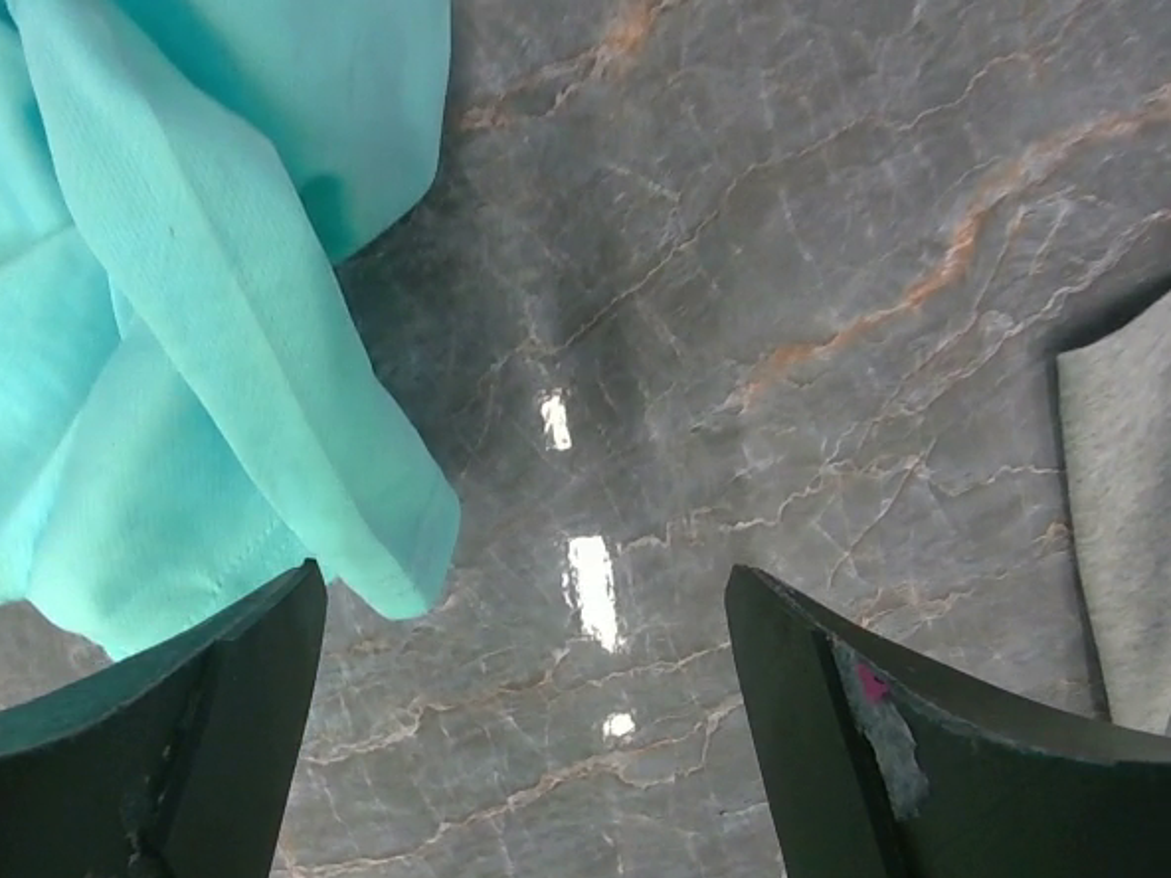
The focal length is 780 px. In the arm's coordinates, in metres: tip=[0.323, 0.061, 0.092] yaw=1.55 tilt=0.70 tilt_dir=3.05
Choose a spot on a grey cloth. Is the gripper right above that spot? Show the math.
Grey cloth: at (1116, 380)
Spot straight below the gripper: (511, 502)
Error right in the image: about 0.176 m
Error up in the image: about 0.034 m
Image right, in the arm's axes = (cos(yaw), sin(yaw)) = (cos(1.55), sin(1.55)) = (0.021, 1.000)
Image up, in the arm's axes = (-sin(yaw), cos(yaw)) = (-1.000, 0.021)
Move = error right * image right + error up * image up = 0.176 * (0.021, 1.000) + 0.034 * (-1.000, 0.021) = (-0.030, 0.177) m
Goal = tip + move = (0.323, 0.061) + (-0.030, 0.177) = (0.293, 0.238) m
Distance to move = sqrt((-0.030)^2 + 0.177^2) = 0.180 m
Lined up (within 0.02 m)? 0.180 >= 0.02, so no
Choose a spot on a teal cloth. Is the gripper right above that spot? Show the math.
Teal cloth: at (153, 420)
Spot straight below the gripper: (511, 502)
Error right in the image: about -0.082 m
Error up in the image: about 0.029 m
Image right, in the arm's axes = (cos(yaw), sin(yaw)) = (cos(1.55), sin(1.55)) = (0.021, 1.000)
Image up, in the arm's axes = (-sin(yaw), cos(yaw)) = (-1.000, 0.021)
Move = error right * image right + error up * image up = -0.082 * (0.021, 1.000) + 0.029 * (-1.000, 0.021) = (-0.031, -0.081) m
Goal = tip + move = (0.323, 0.061) + (-0.031, -0.081) = (0.292, -0.020) m
Distance to move = sqrt((-0.031)^2 + (-0.081)^2) = 0.087 m
Lined up (within 0.02 m)? 0.087 >= 0.02, so no
